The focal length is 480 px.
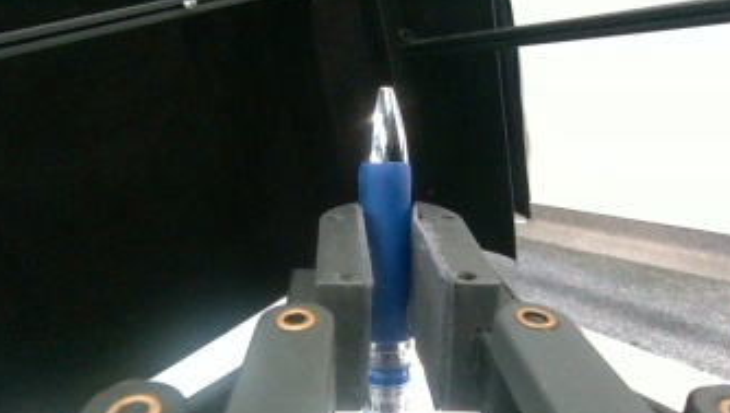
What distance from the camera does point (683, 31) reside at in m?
1.27

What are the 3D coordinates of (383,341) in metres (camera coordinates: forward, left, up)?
(0.105, -0.004, -0.030)

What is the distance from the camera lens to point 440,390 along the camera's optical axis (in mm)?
81

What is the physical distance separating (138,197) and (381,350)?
3.735ft

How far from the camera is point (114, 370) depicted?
1.14m

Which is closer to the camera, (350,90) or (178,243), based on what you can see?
(178,243)

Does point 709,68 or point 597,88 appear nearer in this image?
point 709,68

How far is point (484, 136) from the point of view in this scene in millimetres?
1320

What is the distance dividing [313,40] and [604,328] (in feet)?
3.62

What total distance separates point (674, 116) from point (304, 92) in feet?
3.43

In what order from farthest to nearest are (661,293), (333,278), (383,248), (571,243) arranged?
(571,243) → (661,293) → (383,248) → (333,278)

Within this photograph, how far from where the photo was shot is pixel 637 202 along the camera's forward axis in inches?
61.76

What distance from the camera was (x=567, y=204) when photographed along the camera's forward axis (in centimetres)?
177.6

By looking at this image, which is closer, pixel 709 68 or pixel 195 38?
pixel 195 38

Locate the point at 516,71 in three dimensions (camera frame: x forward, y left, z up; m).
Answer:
(1.660, -0.518, 0.464)

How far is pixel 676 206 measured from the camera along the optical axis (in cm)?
148.2

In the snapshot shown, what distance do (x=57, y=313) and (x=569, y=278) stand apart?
1440 millimetres

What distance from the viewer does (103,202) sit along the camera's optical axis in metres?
1.06

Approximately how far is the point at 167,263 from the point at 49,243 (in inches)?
10.46

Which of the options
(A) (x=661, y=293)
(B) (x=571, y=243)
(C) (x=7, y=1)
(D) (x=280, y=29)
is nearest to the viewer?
(C) (x=7, y=1)

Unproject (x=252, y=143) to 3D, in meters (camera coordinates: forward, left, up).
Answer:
(1.267, 0.303, 0.170)

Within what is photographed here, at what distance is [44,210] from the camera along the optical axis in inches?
38.78

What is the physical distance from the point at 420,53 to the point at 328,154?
37.9cm
